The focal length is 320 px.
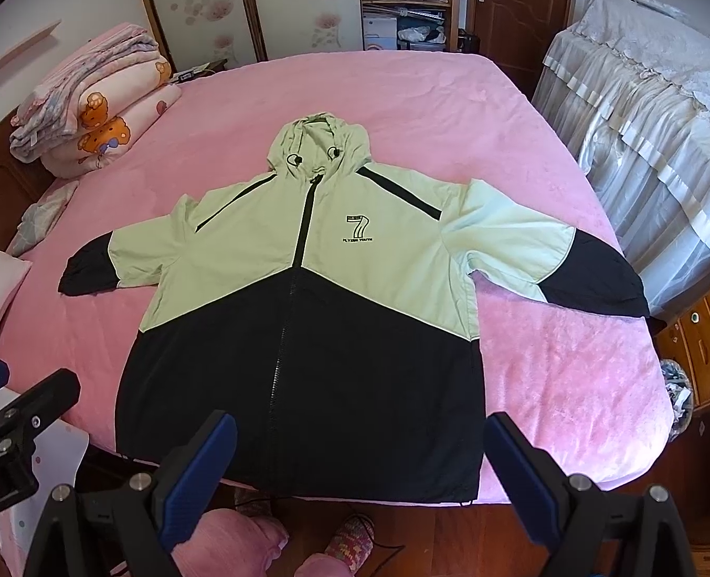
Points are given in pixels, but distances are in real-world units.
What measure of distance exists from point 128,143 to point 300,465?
138.0 cm

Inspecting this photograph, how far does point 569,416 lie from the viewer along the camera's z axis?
1.186ft

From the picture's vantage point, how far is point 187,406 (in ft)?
1.357

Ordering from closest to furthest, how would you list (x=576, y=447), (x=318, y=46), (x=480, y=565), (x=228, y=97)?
(x=576, y=447) < (x=480, y=565) < (x=228, y=97) < (x=318, y=46)

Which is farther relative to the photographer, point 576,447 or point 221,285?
point 221,285

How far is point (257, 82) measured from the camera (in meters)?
1.196

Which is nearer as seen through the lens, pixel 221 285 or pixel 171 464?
pixel 171 464

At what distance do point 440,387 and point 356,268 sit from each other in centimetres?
22.9

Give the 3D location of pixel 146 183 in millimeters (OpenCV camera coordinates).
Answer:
(-646, -344, 816)

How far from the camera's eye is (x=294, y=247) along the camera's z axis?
554 mm

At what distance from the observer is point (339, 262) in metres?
0.530

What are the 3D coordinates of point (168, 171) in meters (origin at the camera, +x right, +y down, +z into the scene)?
(-0.569, -0.373, 0.827)

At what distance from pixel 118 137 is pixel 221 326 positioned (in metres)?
1.126

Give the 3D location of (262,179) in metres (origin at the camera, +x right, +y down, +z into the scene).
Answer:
(-0.205, -0.247, 0.674)

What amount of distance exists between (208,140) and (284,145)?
372 millimetres

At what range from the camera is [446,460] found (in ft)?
1.180

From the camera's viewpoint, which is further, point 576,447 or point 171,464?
point 576,447

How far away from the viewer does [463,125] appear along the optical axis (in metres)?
0.780

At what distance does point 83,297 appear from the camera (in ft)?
1.859

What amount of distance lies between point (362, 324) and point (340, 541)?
64.6cm

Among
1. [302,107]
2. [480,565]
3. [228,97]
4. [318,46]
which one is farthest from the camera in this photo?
[318,46]

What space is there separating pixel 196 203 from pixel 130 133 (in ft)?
2.679

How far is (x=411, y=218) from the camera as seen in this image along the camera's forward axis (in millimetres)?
567
